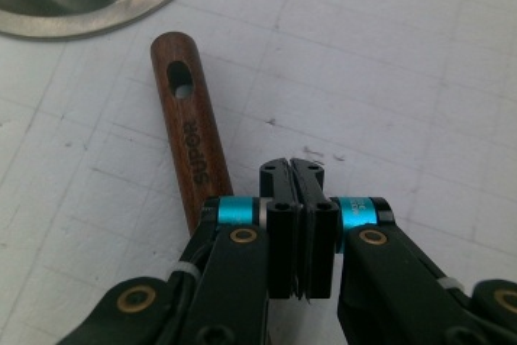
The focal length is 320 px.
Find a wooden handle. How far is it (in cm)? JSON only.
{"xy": [203, 179], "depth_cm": 10.5}
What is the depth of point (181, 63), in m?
0.113
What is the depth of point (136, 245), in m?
0.116
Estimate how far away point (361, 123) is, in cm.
12.3
